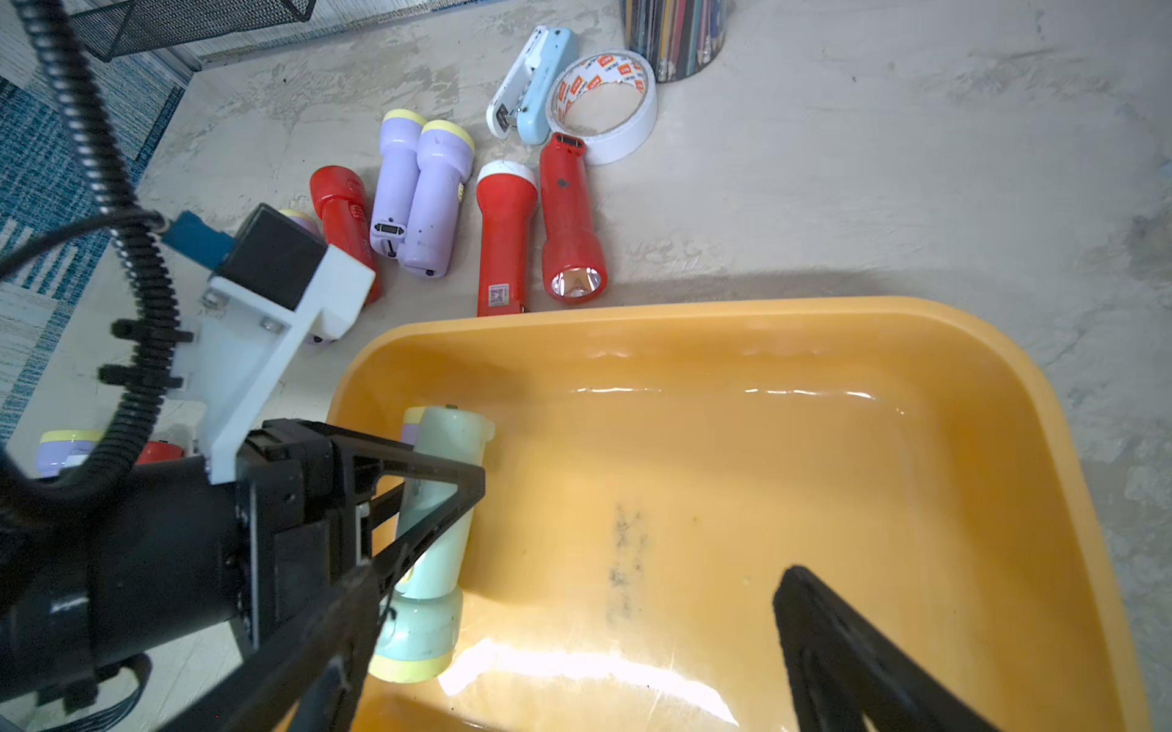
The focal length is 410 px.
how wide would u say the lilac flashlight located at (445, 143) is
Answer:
It's about 3.6 cm across.
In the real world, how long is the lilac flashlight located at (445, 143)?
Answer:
Approximately 12.4 cm.
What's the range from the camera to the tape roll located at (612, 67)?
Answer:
The tape roll located at (612, 67) sits about 35.4 cm away.
